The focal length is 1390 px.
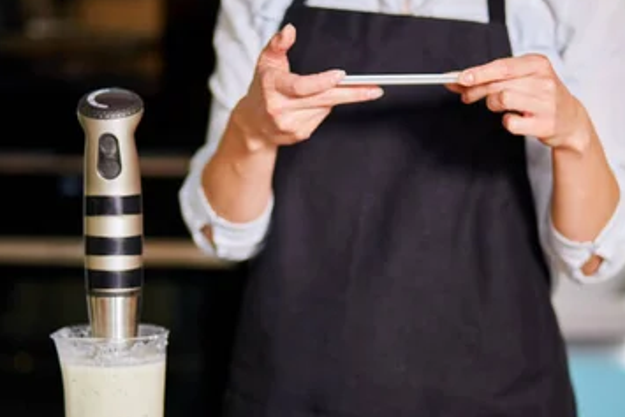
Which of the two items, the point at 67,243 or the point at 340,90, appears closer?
the point at 340,90

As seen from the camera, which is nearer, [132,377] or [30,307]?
[132,377]

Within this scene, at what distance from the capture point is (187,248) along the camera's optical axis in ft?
8.06

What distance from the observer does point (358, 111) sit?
173cm

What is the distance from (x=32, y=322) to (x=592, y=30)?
127 centimetres

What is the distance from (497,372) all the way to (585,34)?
41 cm

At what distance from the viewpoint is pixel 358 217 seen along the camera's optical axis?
170 cm

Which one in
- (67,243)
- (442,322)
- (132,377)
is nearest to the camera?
(132,377)

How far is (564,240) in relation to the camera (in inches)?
61.8

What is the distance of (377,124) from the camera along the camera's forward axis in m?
1.72

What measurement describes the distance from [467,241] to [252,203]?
27 centimetres

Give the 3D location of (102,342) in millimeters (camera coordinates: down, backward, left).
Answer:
(122, -1258, 191)

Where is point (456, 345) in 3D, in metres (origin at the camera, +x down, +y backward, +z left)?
(0.16, -1.66, -0.17)

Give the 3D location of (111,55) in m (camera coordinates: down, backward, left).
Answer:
(-0.27, -2.46, 0.36)

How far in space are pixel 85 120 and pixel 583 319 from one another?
1.80m

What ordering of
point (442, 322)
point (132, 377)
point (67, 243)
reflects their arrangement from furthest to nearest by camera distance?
point (67, 243), point (442, 322), point (132, 377)

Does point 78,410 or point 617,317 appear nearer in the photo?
point 78,410

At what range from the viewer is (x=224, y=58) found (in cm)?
172

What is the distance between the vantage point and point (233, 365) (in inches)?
68.1

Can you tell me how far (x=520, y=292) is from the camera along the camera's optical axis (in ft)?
5.52

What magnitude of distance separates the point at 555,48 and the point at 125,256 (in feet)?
2.20

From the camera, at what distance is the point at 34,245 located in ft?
8.18

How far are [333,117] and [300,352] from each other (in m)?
0.30
